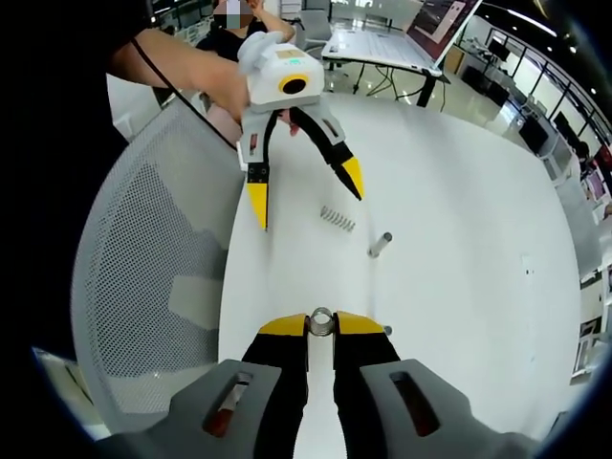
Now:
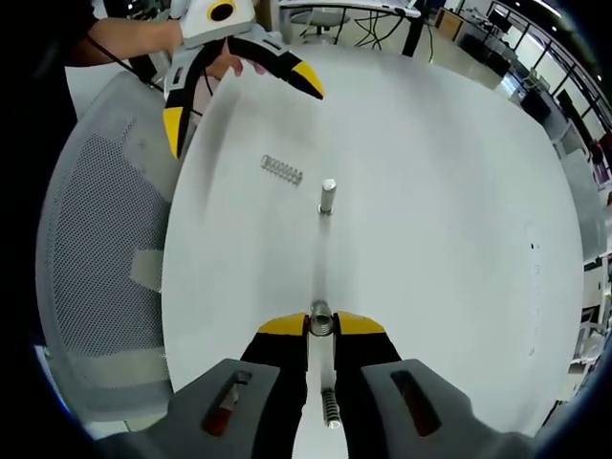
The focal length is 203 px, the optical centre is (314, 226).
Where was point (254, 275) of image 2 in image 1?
[318, 306]
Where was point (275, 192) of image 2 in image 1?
[333, 238]
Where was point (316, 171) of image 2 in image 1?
[361, 219]
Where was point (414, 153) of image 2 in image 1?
[434, 204]
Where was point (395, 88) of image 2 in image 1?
[417, 143]
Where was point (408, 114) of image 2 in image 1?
[429, 168]
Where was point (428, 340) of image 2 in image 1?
[448, 350]
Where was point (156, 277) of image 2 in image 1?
[210, 306]
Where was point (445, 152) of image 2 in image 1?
[457, 201]
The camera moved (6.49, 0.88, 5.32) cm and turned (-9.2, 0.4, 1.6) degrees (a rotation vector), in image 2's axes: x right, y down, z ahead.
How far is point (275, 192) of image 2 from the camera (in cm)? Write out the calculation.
Same point in image 1: (333, 238)
Lens distortion: small
With the camera's turn undone = (333, 238) rotated by (9.2, -0.4, -1.6) degrees = (332, 205)
Parallax in x = 332 − 275 = 57 px
Pixels from centre = 332 − 314 = 18 px
Depth = (focal length × move right − pixels from centre × move ahead) ÷ parallax = (203 × 6.49 − 18 × 5.32) ÷ 57 = (1317.47 − 95.76) ÷ 57 = 1221.71 ÷ 57 = 21.4 cm
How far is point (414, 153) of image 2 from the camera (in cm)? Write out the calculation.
Same point in image 1: (434, 204)
Lens distortion: too large to triangulate
Depth ≈ 23.8 cm
